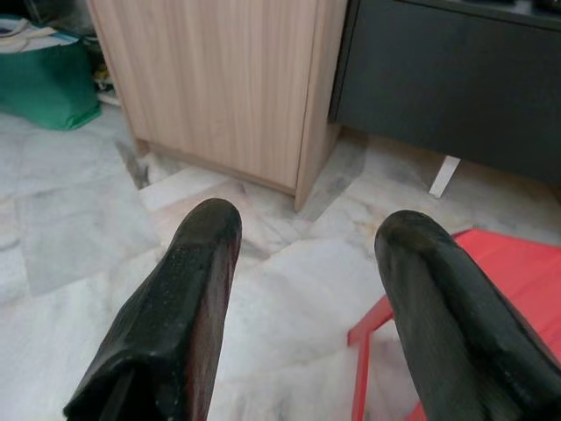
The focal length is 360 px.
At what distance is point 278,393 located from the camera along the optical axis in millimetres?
700

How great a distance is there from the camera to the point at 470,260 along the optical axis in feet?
0.24

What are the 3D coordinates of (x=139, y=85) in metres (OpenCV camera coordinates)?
(-0.375, -0.331, 0.924)

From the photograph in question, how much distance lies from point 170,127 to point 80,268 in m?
0.44

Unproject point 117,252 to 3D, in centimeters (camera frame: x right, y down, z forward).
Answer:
(-42.4, 10.8, 90.0)

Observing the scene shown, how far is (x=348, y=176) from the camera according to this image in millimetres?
1140

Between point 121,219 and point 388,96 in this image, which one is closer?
point 388,96

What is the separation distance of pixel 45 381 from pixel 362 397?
61.3cm

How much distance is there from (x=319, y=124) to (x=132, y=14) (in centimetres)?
49.7

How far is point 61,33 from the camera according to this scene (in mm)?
1171

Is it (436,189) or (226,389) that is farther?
(436,189)

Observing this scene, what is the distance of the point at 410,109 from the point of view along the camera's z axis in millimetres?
863

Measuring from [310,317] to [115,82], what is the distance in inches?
31.63

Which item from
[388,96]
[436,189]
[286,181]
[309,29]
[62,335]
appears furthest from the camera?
[436,189]

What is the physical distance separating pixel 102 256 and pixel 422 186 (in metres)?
0.96

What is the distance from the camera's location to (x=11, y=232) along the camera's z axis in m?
0.92

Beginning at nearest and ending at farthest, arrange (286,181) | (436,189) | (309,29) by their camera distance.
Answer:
(309,29)
(286,181)
(436,189)

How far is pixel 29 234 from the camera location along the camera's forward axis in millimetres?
920

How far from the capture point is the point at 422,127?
2.893ft

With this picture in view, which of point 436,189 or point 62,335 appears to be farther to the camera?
point 436,189

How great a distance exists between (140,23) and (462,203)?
1013 millimetres

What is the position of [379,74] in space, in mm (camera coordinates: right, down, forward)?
(232, -324, 831)

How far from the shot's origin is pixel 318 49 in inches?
27.09
